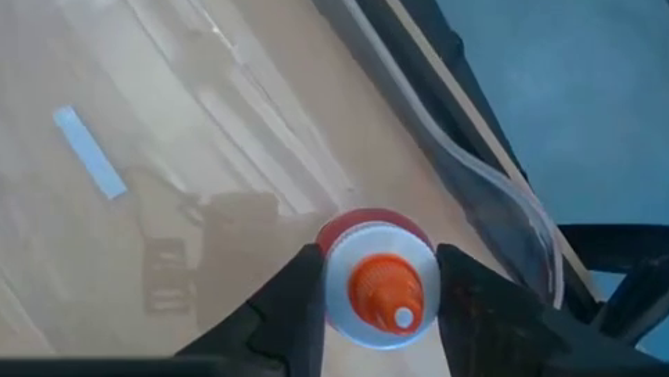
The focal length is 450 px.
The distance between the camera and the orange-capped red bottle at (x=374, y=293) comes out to 3.5 inches.
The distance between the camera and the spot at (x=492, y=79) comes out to 46.4 inches.
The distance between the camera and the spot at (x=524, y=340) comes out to 2.5 inches.
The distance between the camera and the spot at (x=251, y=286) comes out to 8.0 inches.
